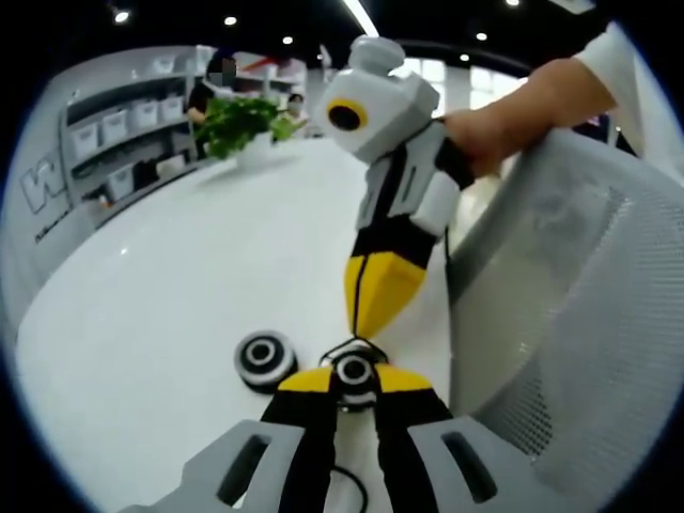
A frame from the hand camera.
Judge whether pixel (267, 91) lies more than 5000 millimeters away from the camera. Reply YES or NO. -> NO
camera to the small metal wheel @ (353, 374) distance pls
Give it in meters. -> ~0.125 meters
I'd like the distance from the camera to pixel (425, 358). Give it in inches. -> ~5.8 inches
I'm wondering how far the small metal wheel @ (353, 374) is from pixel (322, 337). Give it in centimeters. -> ~4.9 centimeters
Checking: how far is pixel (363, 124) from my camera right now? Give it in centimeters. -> ~12.7 centimeters
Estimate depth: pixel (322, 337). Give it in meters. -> ~0.168 meters
